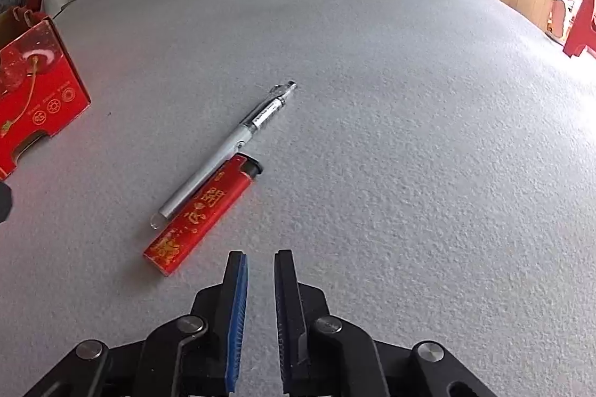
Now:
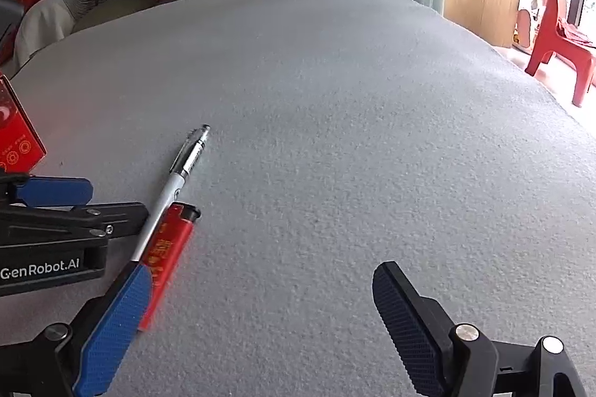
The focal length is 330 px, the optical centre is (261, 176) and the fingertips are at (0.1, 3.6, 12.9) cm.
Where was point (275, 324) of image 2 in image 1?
[370, 293]
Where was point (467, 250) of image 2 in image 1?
[538, 229]
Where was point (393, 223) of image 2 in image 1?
[474, 196]
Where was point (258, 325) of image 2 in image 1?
[352, 294]
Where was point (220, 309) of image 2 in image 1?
[310, 275]
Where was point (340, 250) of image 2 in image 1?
[429, 219]
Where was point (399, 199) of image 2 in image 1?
[478, 173]
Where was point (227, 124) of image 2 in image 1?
[299, 79]
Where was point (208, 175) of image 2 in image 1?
[285, 131]
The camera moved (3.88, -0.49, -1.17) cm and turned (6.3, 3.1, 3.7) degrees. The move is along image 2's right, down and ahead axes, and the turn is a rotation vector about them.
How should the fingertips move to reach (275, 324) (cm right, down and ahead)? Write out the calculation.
Same point in image 1: (370, 293)
Lens distortion: too large to triangulate
Depth ~ 14.4 cm
Right of the camera ~ 0.7 cm
Down from the camera ~ 7.0 cm
Offset = (right, down, depth) - fingertips = (0.7, 7.0, 14.4) - (0.1, 3.6, 12.9) = (0.6, 3.4, 1.5) cm
Would closing now pinch that exact spot? no
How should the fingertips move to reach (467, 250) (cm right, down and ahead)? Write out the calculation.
Same point in image 1: (538, 229)
Lens distortion: too large to triangulate
Depth ~ 15.2 cm
Right of the camera ~ 11.4 cm
Down from the camera ~ 4.0 cm
Offset = (right, down, depth) - fingertips = (11.4, 4.0, 15.2) - (0.1, 3.6, 12.9) = (11.3, 0.4, 2.3) cm
Would closing now pinch that exact spot? no
